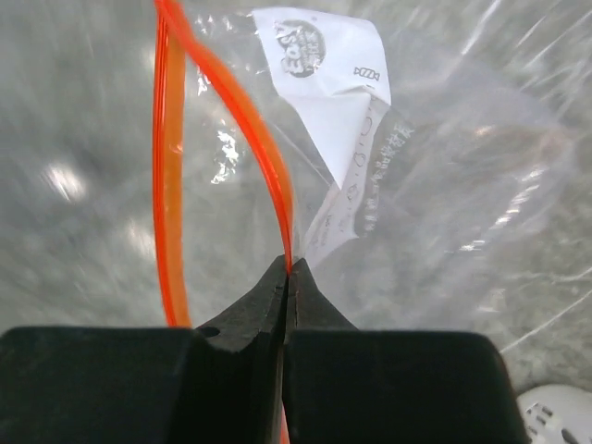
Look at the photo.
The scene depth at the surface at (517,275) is 33.6 centimeters.
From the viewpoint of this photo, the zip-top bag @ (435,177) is 31.7 centimeters away.
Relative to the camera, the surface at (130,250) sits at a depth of 28.5 centimeters.
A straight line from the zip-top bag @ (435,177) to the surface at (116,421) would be 32.0 centimeters long.
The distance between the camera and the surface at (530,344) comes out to 34.4 centimeters.
